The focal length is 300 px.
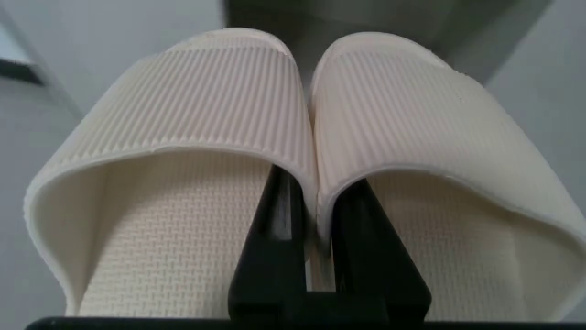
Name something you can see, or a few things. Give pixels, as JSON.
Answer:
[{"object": "white slippers", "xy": [183, 137]}]

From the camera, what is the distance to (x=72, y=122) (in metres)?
0.31
